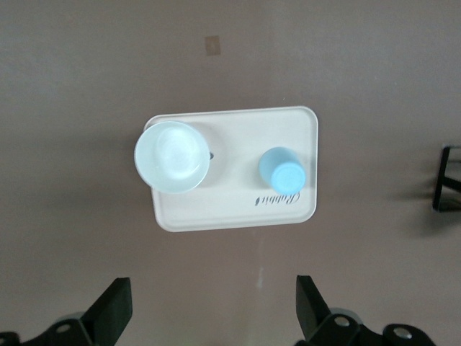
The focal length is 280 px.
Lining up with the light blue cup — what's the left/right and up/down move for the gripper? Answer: Lining up the fingers on the light blue cup means moving them 0.087 m to the right and 0.046 m up.
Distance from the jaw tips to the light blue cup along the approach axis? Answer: The forward offset of the light blue cup from the gripper's fingertips along the approach axis is 0.270 m.
